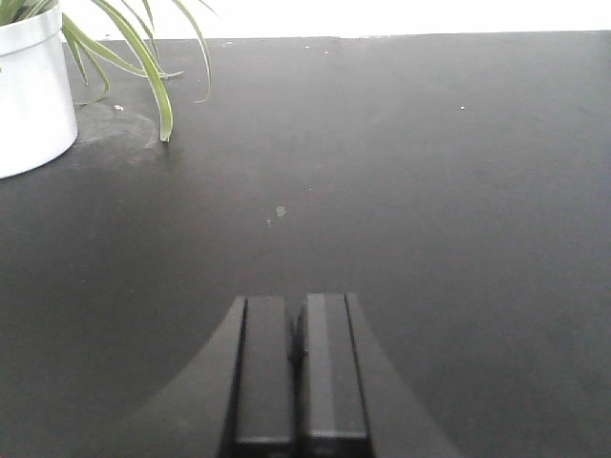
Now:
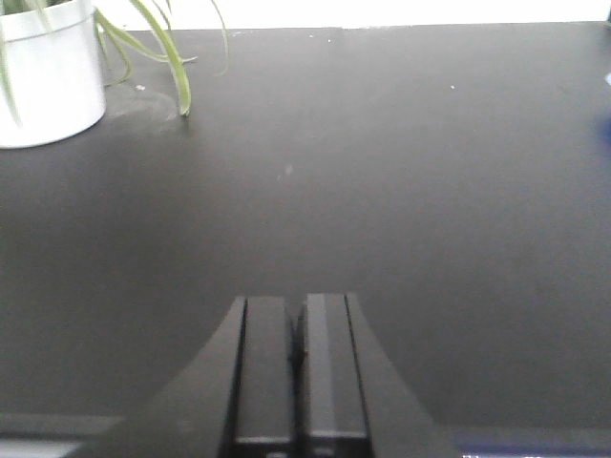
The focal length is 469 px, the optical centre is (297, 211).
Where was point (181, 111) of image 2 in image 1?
[162, 136]
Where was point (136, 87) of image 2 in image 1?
[115, 107]
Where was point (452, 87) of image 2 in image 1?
[462, 107]
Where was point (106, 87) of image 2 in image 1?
[80, 108]
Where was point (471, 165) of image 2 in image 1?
[489, 203]
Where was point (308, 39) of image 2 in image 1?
[303, 50]
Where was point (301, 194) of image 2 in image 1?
[296, 240]
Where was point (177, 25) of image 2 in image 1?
[162, 34]
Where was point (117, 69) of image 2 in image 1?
[94, 85]
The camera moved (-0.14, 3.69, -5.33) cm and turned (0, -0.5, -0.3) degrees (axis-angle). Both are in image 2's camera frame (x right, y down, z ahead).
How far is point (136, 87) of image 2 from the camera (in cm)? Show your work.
In image 1: (115, 107)
Lens distortion: small
Without the rotation = (115, 107) rotated by (0, 0.5, 0.3) degrees = (120, 106)
Shift in y = 106 − 87 = 19 px
Pixels from centre = 106 − 211 = -105 px
Depth = (focal length × move down − pixels from centre × move ahead) ÷ shift = (469 × 3.69 − (-105) × (-5.33)) ÷ 19 = (1730.61 − 559.65) ÷ 19 = 1170.96 ÷ 19 = 61.6 cm
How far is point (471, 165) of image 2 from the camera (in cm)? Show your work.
In image 1: (489, 203)
Lens distortion: small
Without the rotation = (489, 203) rotated by (0, 0.5, 0.3) degrees = (494, 204)
Shift in y = 204 − 165 = 39 px
Pixels from centre = 204 − 211 = -7 px
Depth = (focal length × move down − pixels from centre × move ahead) ÷ shift = (469 × 3.69 − (-7) × (-5.33)) ÷ 39 = (1730.61 − 37.31) ÷ 39 = 1693.3 ÷ 39 = 43.4 cm
